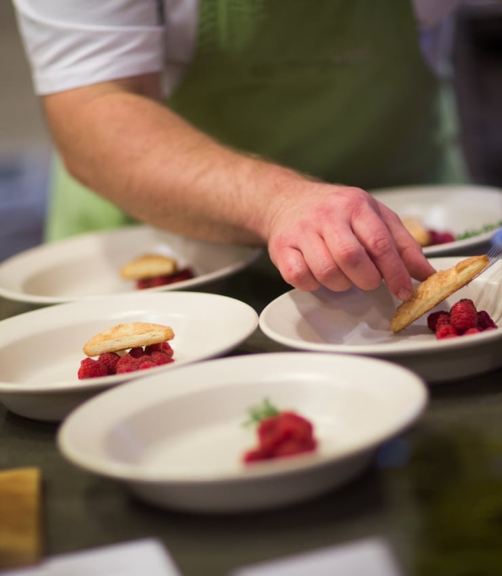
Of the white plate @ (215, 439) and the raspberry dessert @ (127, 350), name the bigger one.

the white plate

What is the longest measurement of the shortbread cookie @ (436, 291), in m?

~0.09 metres

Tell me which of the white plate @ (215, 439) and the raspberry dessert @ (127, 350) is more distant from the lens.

the raspberry dessert

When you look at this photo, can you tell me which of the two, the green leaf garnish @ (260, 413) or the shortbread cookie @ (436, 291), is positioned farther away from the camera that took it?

the shortbread cookie

